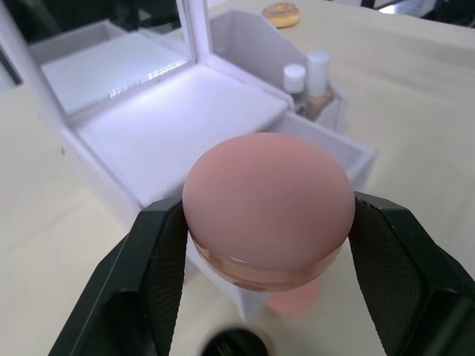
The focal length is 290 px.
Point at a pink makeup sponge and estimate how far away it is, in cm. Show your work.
Pixel: (269, 199)
Edge pixels: (192, 168), (336, 250)
Size in the image = √((336 − 192)² + (250 − 168)²) = 166 px
True size ≈ 5.2 cm
Depth = focal length × true size ÷ size in the image = 290 × 5.2 ÷ 166 = 9.1 cm
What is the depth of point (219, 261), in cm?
7.9
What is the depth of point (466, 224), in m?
0.287
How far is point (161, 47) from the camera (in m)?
0.312
